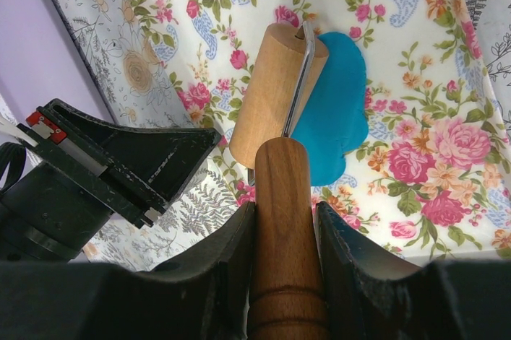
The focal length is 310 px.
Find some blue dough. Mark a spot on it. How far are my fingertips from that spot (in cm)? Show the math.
Where the fingertips would meet: pixel (288, 208), depth ≈ 14.9 cm
Blue dough: pixel (330, 131), depth ≈ 22.5 cm
Ahead = object depth - fingertip depth = 22.5 - 14.9 = 7.6 cm
Right of the fingertips ≈ 3.0 cm
Down from the fingertips ≈ -4.6 cm
Straight-line distance = √(ahead² + right² + down²) = √(7.6² + 3.0² + (-4.6)²) = 9.4 cm
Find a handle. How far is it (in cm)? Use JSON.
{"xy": [288, 311], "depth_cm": 9.9}
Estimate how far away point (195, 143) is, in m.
0.259
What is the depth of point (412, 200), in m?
0.221
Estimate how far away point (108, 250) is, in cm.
53.4
